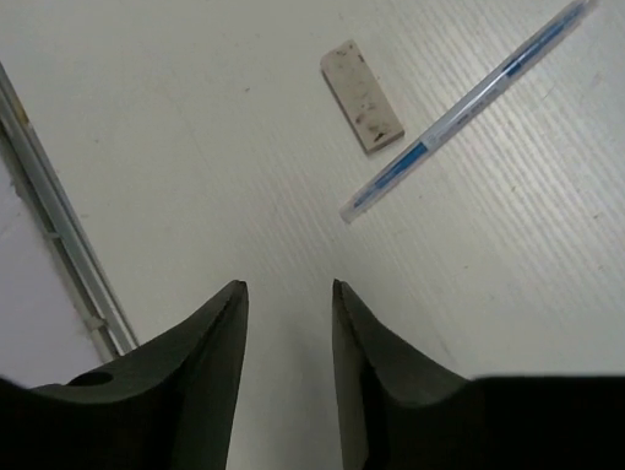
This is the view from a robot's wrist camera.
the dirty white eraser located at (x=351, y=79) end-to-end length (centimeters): 5.6
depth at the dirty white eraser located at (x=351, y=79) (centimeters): 24.0
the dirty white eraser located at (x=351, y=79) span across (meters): 0.022
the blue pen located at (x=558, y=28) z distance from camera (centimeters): 22.1
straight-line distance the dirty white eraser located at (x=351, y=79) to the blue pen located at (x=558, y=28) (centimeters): 9.8
